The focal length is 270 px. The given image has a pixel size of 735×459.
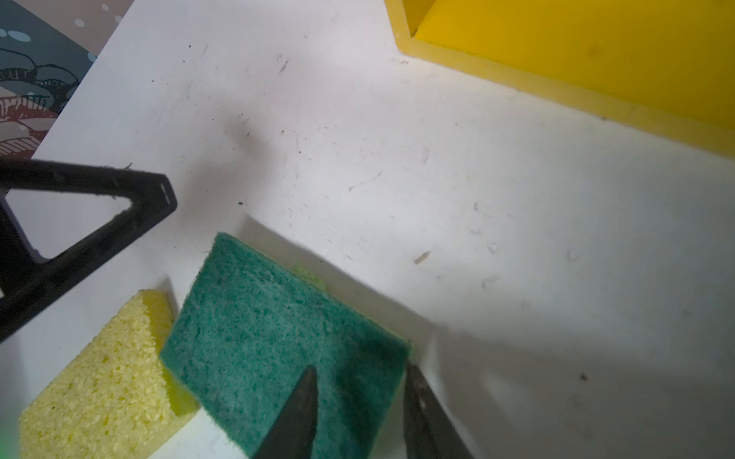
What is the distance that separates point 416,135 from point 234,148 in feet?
0.41

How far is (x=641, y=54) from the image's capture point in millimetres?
103

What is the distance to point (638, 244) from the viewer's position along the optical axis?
0.10 metres

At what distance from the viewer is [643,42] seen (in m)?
0.10

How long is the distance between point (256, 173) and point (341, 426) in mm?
138

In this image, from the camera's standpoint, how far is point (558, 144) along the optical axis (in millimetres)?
116

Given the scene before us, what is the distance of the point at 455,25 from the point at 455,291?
0.396ft

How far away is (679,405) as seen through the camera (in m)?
0.09

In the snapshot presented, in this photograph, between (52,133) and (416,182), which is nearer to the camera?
(416,182)

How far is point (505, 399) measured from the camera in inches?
4.00

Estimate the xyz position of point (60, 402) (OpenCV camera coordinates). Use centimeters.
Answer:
(-18.5, 9.7, 15.8)

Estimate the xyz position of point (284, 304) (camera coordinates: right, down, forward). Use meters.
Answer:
(-0.038, 0.032, 0.123)

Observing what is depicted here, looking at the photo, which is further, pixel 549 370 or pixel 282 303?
pixel 282 303

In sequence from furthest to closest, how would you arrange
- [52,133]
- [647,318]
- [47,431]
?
1. [52,133]
2. [47,431]
3. [647,318]

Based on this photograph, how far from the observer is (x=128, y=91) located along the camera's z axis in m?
0.26

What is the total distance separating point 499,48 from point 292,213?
12.7 centimetres

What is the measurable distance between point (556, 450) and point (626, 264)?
65mm

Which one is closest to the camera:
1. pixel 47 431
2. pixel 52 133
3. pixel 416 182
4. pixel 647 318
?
pixel 647 318

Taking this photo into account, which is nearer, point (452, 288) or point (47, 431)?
point (452, 288)

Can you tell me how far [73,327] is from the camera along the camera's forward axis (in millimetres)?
196

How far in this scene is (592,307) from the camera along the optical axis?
3.91 inches

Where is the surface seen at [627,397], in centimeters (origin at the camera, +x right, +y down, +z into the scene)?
(8.5, 5.1, 9.1)

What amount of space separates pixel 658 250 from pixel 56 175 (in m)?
0.21
